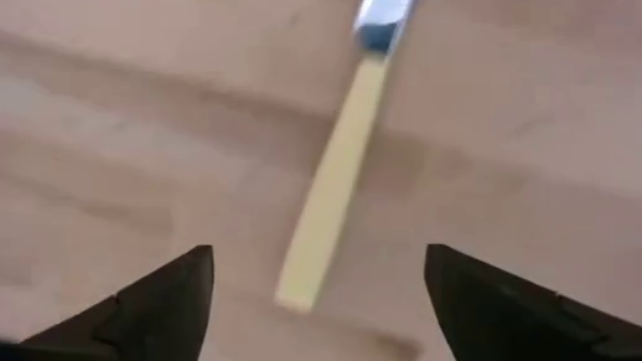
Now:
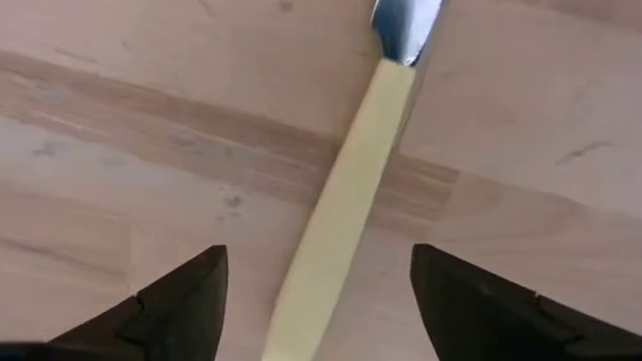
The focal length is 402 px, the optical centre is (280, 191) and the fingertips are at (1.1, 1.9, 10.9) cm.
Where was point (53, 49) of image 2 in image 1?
[129, 53]
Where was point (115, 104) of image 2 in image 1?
[170, 94]
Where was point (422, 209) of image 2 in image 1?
[401, 173]
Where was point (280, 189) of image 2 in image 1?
[288, 158]
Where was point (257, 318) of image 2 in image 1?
[271, 265]
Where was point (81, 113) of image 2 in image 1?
[145, 102]
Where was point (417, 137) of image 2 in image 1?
[394, 114]
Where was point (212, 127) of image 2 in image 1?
[239, 109]
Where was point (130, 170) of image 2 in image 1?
[176, 144]
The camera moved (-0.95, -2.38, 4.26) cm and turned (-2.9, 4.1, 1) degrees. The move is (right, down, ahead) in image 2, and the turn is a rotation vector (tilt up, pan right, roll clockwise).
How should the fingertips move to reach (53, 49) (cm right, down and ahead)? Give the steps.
In image 1: (129, 53)
Lens distortion: small
Without the rotation = (129, 53) rotated by (2.9, -4.1, -1) degrees = (89, 28)
Disparity in x = 89 - 53 = 36 px
Pixels from centre = 89 - 280 = -191 px
Depth = (focal length * move right - pixels from centre * move ahead) / disparity = (402 * (-0.95) - (-191) * 4.26) / 36 = (-381.9 - (-813.66)) / 36 = 431.76 / 36 = 12.0 cm
Right of the camera = (x - centre x) * depth / focal length = (53 - 280) * 12.0 / 402 = -6.8 cm
Down from the camera = (y - centre y) * depth / focal length = (49 - 191) * 12.0 / 402 = -4.2 cm
From the fingertips = (right, down, depth) - fingertips = (-6.8, -4.2, 12.0) - (1.1, 1.9, 10.9) = (-7.9, -6.1, 1.1) cm
Would closing now pinch that exact spot? no
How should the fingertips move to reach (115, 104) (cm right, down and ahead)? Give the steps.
In image 1: (170, 94)
Lens distortion: small
Without the rotation = (170, 94) rotated by (2.9, -4.1, -1) degrees = (135, 72)
Disparity in y = 72 - 104 = -32 px
Pixels from centre = 72 - 191 = -119 px
Depth = (focal length * move down - pixels from centre * move ahead) / disparity = (402 * (-2.38) - (-119) * 4.26) / (-32) = (-956.76 - (-506.94)) / (-32) = -449.82 / (-32) = 14.1 cm
Right of the camera = (x - centre x) * depth / focal length = (115 - 280) * 14.1 / 402 = -5.8 cm
Down from the camera = (y - centre y) * depth / focal length = (104 - 191) * 14.1 / 402 = -3.1 cm
From the fingertips = (right, down, depth) - fingertips = (-5.8, -3.1, 14.1) - (1.1, 1.9, 10.9) = (-6.9, -5.0, 3.2) cm
Would closing now pinch that exact spot? no
